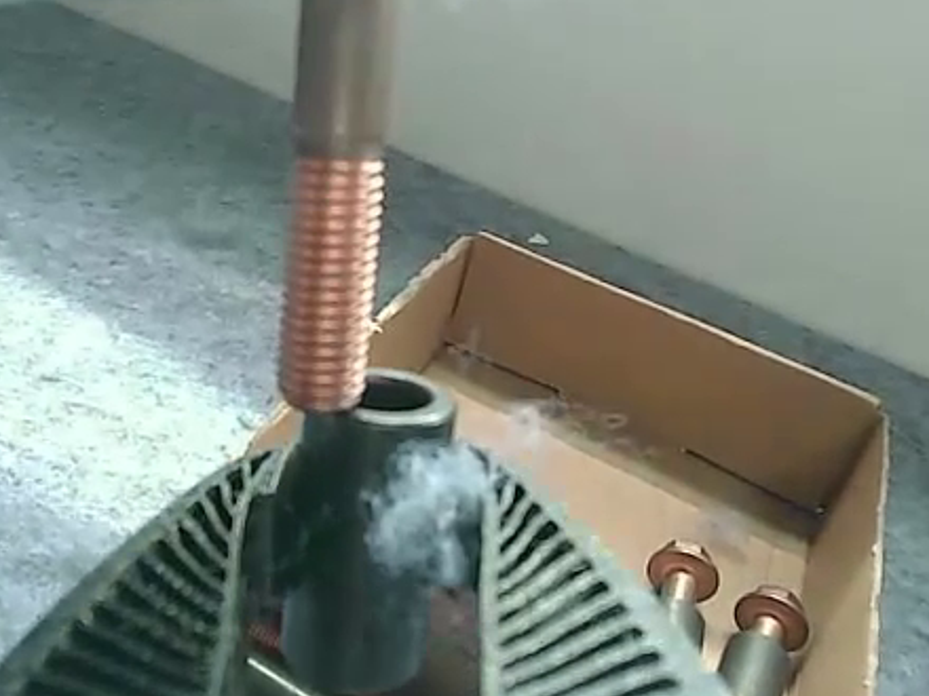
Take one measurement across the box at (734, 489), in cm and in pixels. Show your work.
Actual size ≈ 18.2 cm
Endpoints: (476, 236), (877, 629)
Size in the image = √((877 - 476)² + (629 - 236)²) = 561 px
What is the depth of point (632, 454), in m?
0.344
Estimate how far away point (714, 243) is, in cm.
46.6
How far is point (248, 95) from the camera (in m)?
0.556
